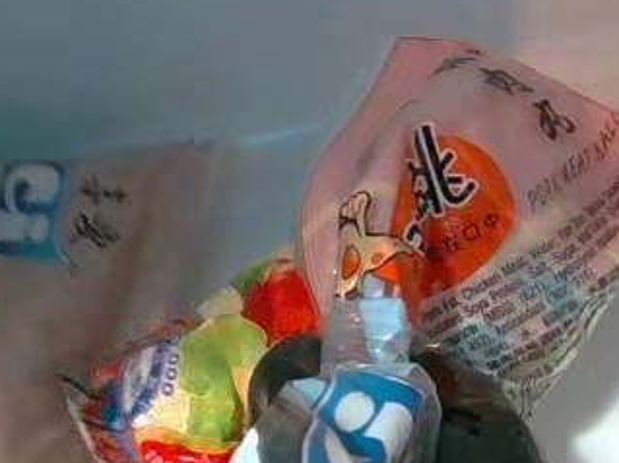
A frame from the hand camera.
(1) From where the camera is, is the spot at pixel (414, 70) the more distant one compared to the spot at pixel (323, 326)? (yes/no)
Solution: yes
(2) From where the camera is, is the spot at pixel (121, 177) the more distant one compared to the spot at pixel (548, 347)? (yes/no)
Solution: yes
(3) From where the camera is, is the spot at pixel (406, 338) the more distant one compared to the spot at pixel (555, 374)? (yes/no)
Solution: no
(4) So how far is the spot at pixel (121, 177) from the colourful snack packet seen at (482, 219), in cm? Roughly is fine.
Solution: 10 centimetres
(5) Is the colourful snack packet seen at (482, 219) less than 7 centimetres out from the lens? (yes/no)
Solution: no
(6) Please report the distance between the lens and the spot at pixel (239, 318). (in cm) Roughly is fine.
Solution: 12 centimetres
